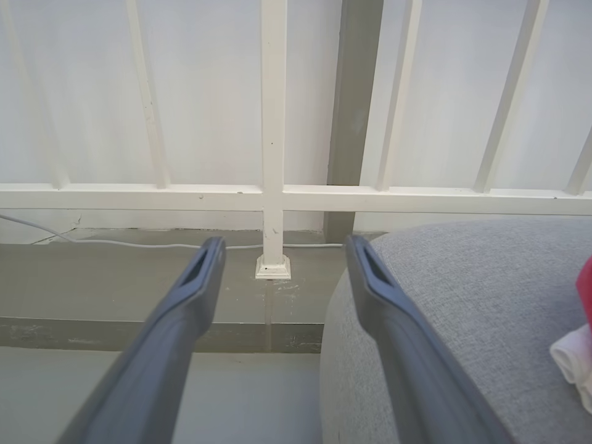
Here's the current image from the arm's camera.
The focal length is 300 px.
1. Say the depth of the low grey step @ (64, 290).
Approx. 21.7 inches
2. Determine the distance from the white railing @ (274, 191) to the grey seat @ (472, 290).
Approx. 15.4 inches
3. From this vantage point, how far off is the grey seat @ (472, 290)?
Approx. 8.0 inches
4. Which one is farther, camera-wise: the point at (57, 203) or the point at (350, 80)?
The point at (350, 80)
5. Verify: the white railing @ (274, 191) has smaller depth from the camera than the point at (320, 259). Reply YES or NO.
YES
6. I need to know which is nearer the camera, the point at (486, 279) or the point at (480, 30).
The point at (486, 279)
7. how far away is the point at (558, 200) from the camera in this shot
Approx. 23.1 inches
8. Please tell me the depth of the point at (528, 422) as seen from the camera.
Approx. 5.2 inches
